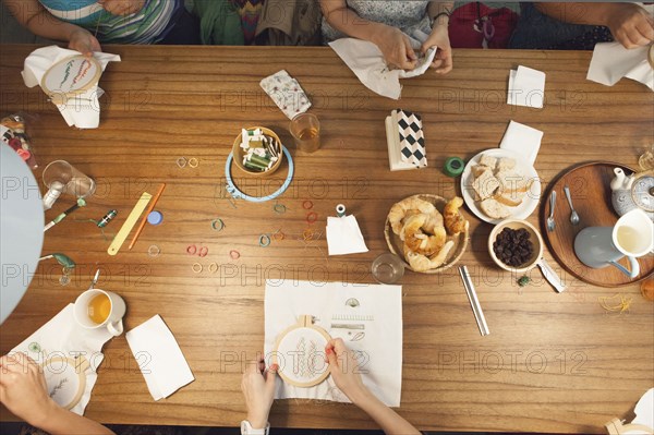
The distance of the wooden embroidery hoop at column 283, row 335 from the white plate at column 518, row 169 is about sixty-five centimetres.
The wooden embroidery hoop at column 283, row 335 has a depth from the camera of one hundred centimetres.
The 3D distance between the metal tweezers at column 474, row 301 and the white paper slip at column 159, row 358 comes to sixty-nine centimetres.
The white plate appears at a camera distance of one hundred seven centimetres.
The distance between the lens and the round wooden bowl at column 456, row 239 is one hundred three centimetres.
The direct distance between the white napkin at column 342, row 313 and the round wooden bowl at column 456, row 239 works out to thirty centimetres.
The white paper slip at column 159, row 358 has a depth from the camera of one hundred centimetres.
